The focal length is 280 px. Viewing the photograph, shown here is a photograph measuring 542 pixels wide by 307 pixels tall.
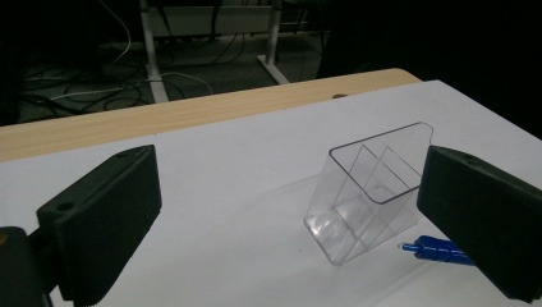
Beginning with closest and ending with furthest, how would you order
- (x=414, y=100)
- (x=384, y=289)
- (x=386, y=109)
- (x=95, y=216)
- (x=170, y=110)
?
(x=95, y=216), (x=384, y=289), (x=170, y=110), (x=386, y=109), (x=414, y=100)

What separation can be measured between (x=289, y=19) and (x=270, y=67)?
76.3 cm

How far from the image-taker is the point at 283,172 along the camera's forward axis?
349mm

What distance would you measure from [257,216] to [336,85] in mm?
375

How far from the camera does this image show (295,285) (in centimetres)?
24.9

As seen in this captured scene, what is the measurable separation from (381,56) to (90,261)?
1411 millimetres

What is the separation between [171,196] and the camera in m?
0.30

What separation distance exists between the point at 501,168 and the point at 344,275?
1.079ft

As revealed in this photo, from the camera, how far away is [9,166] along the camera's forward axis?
30.1 centimetres

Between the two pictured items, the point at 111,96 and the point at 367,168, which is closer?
the point at 367,168

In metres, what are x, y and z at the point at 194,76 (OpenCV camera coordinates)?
(-0.472, -0.481, 1.716)

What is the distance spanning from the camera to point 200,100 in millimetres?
470

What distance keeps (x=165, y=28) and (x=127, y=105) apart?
1.479 feet

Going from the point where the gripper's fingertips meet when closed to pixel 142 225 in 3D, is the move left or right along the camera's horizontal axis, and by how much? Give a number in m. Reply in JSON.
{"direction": "left", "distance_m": 0.047}

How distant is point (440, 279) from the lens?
27.1 centimetres

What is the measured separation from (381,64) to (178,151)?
1.20 m

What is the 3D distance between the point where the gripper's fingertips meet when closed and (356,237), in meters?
0.15

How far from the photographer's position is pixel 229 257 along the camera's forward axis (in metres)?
0.26

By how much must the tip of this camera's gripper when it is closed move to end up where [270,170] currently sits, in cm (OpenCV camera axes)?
(-1.1, 1.4, 23.3)

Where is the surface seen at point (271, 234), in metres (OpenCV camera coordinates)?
(0.000, 0.083, 0.283)

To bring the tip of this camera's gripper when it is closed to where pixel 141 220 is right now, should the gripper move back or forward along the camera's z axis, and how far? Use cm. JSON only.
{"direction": "back", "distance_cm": 3.4}

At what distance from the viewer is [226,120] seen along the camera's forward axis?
407 millimetres

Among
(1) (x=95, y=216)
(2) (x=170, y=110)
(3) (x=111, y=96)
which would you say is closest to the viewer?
(1) (x=95, y=216)

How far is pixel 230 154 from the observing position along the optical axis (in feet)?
1.18

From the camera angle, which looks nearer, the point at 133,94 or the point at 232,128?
the point at 232,128

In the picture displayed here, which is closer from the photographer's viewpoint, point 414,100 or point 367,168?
point 367,168

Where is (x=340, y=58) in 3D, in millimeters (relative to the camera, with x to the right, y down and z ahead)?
(354, -487, 1411)
